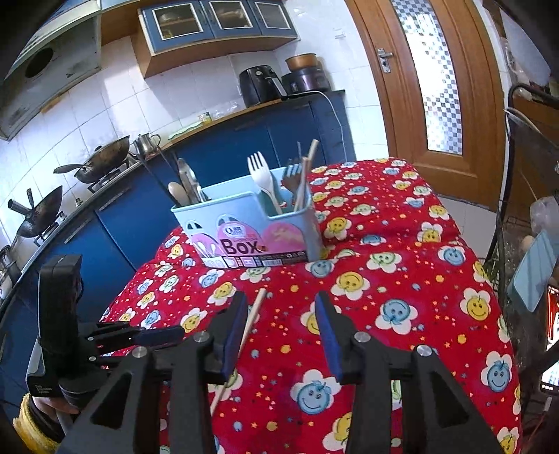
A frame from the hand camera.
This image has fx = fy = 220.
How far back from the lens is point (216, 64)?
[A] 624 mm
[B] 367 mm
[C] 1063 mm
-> [C] 1063 mm
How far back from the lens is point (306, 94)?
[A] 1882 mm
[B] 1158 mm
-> [B] 1158 mm
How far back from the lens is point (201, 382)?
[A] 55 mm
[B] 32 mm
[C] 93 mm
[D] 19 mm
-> [A] 55 mm
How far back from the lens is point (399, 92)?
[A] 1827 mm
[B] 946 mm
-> [B] 946 mm
